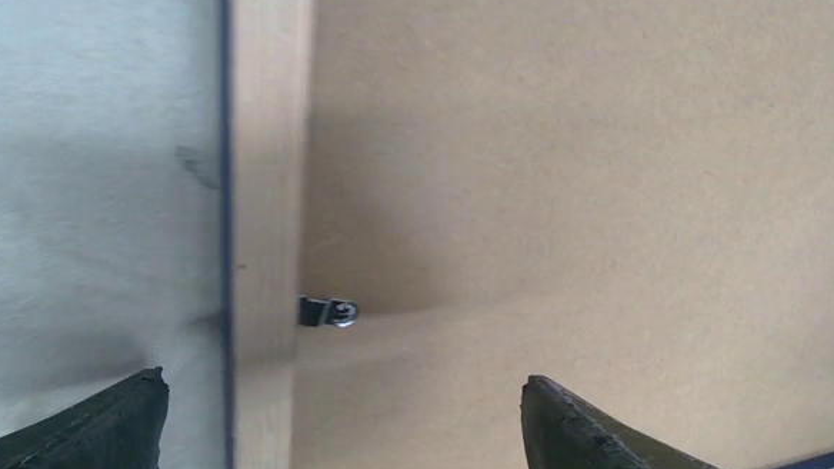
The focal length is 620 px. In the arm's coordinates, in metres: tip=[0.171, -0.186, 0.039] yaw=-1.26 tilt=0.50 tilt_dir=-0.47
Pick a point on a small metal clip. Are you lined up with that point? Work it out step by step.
Small metal clip: pixel (320, 310)
Spot straight below the gripper: (317, 335)
Error right in the image ≈ 0.001 m
Error up in the image ≈ 0.009 m
Image right, in the arm's axes = (cos(yaw), sin(yaw)) = (cos(-1.26), sin(-1.26)) = (0.306, -0.952)
Image up, in the arm's axes = (-sin(yaw), cos(yaw)) = (0.952, 0.306)
Move = error right · image right + error up · image up = 0.001 · (0.306, -0.952) + 0.009 · (0.952, 0.306) = (0.009, 0.002) m
Goal = tip + move = (0.171, -0.186) + (0.009, 0.002) = (0.180, -0.184) m
Distance to move = √(0.009² + 0.002²) = 0.009 m
Lined up (within 0.02 m)? 0.009 < 0.02, so yes
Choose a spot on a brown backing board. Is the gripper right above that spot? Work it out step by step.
Brown backing board: pixel (643, 135)
Spot straight below the gripper: (317, 335)
Error right in the image ≈ 0.101 m
Error up in the image ≈ 0.046 m
Image right, in the arm's axes = (cos(yaw), sin(yaw)) = (cos(-1.26), sin(-1.26)) = (0.306, -0.952)
Image up, in the arm's axes = (-sin(yaw), cos(yaw)) = (0.952, 0.306)
Move = error right · image right + error up · image up = 0.101 · (0.306, -0.952) + 0.046 · (0.952, 0.306) = (0.075, -0.082) m
Goal = tip + move = (0.171, -0.186) + (0.075, -0.082) = (0.246, -0.268) m
Distance to move = √(0.075² + (-0.082)²) = 0.111 m
Lined up (within 0.02 m)? 0.111 ≥ 0.02, so no
